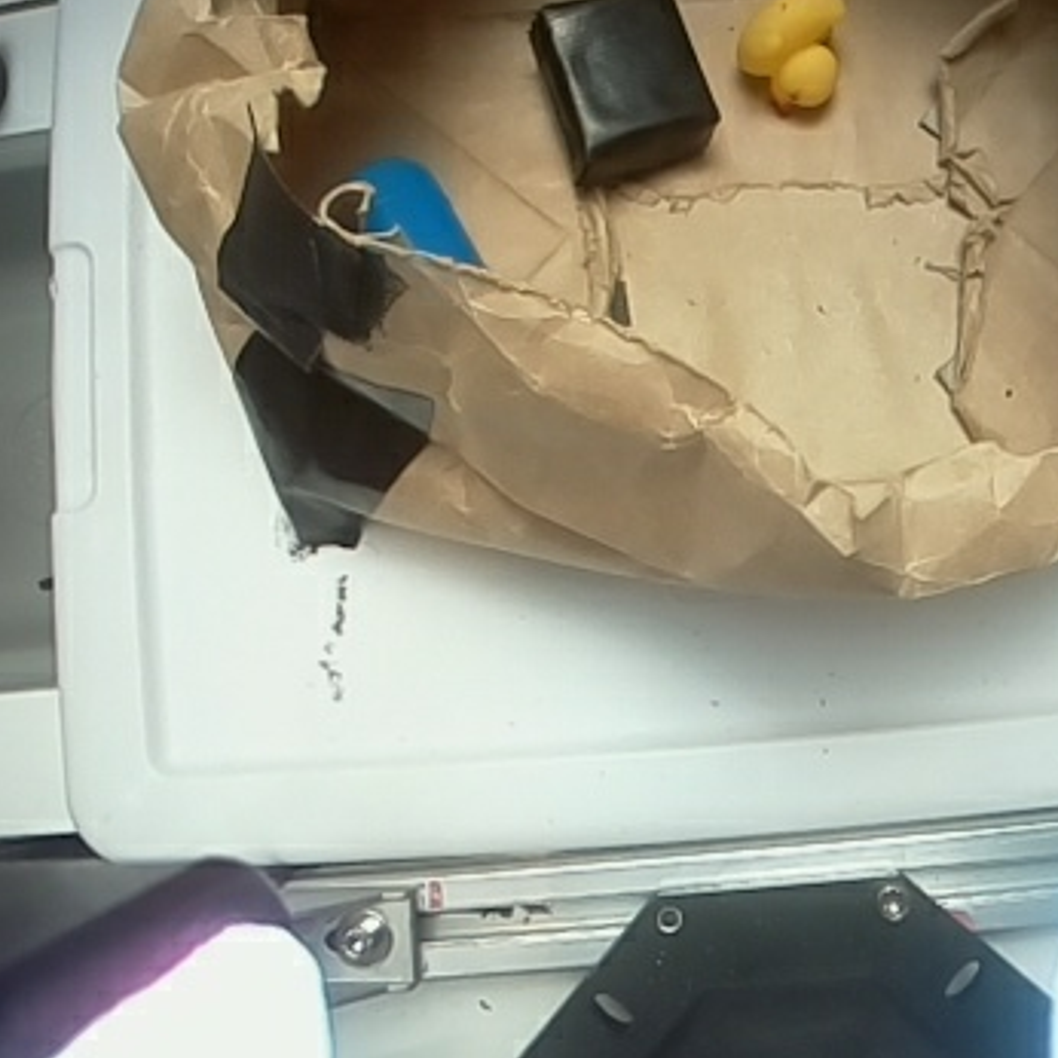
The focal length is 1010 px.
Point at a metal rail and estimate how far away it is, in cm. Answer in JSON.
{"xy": [558, 909], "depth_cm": 27.9}
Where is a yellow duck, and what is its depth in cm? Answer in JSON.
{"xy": [787, 41], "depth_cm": 28.5}
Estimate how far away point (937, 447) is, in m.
0.291
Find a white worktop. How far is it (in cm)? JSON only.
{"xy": [649, 704], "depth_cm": 28.3}
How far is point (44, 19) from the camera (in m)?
0.310
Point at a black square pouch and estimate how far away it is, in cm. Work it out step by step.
Location: (625, 81)
Endpoints: (550, 106), (696, 60)
Span in the image = sqrt((696 - 550)**2 + (106 - 60)**2) = 153 px
Actual span ~ 4.3 cm
Depth = focal length * actual span / span in the image = 1010 * 4.3 / 153 = 28.4 cm
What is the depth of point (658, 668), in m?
0.284
